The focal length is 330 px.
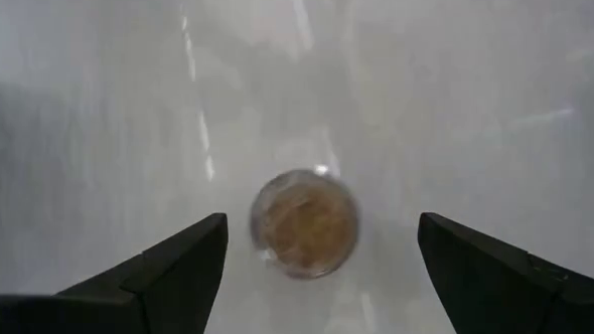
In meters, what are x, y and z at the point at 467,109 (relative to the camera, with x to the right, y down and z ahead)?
(0.098, -0.033, 0.187)

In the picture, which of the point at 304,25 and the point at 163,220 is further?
the point at 304,25

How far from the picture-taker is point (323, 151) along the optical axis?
0.180 m

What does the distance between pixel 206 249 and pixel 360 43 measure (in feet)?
0.503

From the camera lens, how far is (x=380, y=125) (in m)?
0.184

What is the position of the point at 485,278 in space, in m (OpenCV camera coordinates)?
(0.043, 0.026, 0.074)

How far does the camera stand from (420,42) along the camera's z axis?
0.192m

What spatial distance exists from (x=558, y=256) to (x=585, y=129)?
2.95 inches

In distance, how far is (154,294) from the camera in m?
0.062

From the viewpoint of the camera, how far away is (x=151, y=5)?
19.1 cm

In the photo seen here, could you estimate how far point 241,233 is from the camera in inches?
6.77

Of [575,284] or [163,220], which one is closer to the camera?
[575,284]

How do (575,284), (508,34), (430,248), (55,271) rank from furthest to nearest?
1. (508,34)
2. (55,271)
3. (430,248)
4. (575,284)

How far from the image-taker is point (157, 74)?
0.604 feet

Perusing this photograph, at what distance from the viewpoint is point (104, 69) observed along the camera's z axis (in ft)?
0.602

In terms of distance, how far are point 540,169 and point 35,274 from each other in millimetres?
277

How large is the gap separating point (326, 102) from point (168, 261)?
135 millimetres

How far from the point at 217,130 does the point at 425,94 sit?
0.392 ft

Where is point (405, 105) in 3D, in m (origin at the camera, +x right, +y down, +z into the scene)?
(0.062, -0.035, 0.186)

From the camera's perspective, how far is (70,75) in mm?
182

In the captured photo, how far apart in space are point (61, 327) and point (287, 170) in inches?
5.53

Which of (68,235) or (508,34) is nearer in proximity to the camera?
(68,235)

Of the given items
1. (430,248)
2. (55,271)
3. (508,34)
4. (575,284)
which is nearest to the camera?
(575,284)
